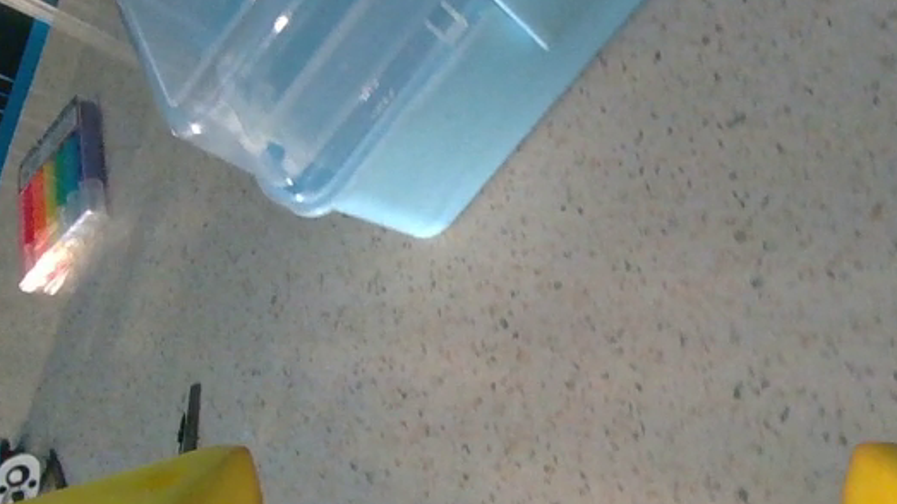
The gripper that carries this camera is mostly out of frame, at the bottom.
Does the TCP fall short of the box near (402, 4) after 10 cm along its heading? yes
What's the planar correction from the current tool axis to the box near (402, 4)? Shift 4.8 cm to the left and 4.2 cm up.
